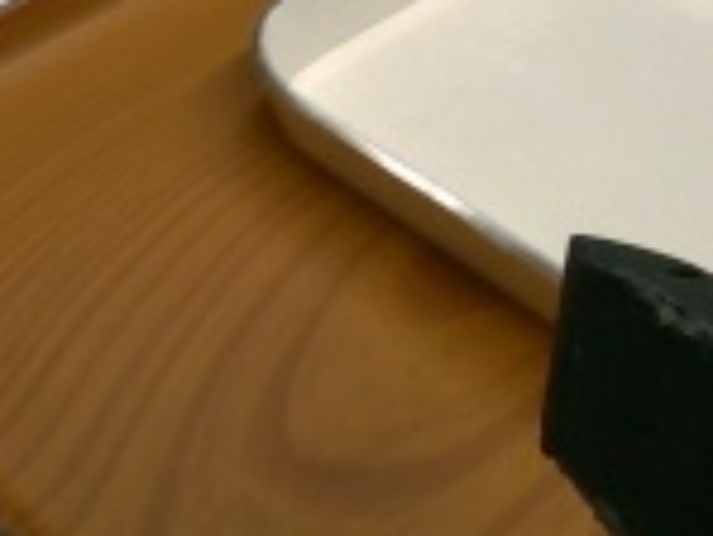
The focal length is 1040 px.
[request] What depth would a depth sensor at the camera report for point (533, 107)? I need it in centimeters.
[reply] Around 25.8 cm
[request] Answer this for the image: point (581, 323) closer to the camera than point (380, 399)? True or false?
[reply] True
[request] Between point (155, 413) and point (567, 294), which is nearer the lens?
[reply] Point (567, 294)
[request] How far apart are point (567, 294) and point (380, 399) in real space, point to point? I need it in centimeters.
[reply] Around 9.5 cm
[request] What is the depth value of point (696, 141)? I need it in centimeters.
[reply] Around 25.8 cm
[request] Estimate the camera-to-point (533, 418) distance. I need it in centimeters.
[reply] Around 19.7 cm
